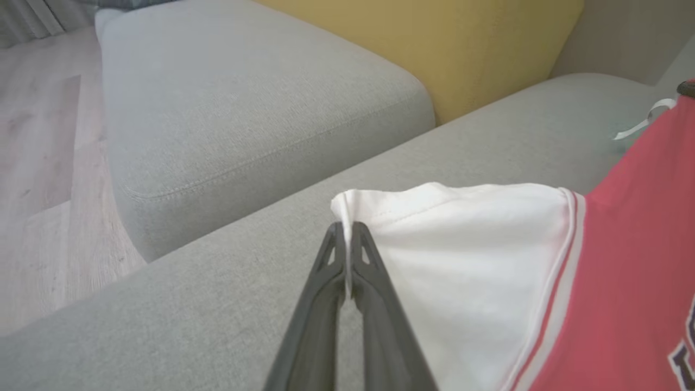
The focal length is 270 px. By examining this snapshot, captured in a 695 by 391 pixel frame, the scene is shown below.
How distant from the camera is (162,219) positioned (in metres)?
0.333

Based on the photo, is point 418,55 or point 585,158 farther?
point 418,55

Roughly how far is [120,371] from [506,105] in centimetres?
51.3

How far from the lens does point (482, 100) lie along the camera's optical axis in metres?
0.517

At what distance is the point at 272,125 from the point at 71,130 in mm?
1243

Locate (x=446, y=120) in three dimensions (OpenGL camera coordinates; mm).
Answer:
(211, 186, -569)

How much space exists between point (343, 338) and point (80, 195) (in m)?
1.056

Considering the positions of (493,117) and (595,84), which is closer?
(493,117)

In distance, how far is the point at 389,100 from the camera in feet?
1.500

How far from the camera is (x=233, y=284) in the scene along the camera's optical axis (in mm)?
202

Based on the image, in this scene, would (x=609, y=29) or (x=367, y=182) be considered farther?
(x=609, y=29)

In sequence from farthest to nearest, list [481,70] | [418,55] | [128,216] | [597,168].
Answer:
1. [418,55]
2. [481,70]
3. [128,216]
4. [597,168]

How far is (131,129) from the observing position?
393 mm

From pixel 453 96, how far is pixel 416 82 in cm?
8.3

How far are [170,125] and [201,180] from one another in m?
0.119

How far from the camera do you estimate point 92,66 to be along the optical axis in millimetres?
1524

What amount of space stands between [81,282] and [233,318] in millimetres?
710

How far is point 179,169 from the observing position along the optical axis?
0.340 m

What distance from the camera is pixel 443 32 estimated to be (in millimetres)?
477

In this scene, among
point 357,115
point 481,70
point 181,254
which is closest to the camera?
point 181,254

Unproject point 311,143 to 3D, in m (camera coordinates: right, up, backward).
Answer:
(-0.055, 0.096, -0.397)

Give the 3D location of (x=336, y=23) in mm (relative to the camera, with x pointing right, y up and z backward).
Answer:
(-32, 501, -711)

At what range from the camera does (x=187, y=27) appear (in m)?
0.689
